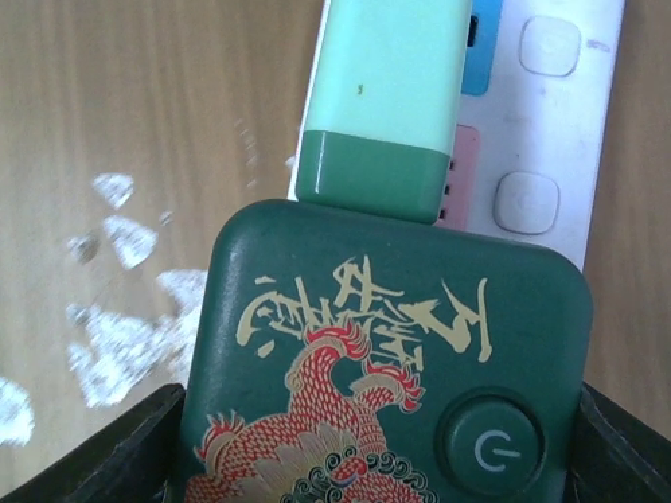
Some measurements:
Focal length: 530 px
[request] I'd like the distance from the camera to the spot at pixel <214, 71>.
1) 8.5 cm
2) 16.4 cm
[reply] 2) 16.4 cm
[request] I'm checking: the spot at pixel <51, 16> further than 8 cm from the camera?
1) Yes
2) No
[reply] 1) Yes
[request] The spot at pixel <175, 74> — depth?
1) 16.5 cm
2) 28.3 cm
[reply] 1) 16.5 cm
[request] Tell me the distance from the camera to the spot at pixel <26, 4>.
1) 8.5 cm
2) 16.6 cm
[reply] 2) 16.6 cm
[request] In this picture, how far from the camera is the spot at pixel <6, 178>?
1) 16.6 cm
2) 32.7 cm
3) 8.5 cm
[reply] 1) 16.6 cm
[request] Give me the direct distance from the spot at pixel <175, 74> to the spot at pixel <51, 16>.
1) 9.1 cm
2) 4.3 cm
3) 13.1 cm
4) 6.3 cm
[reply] 2) 4.3 cm
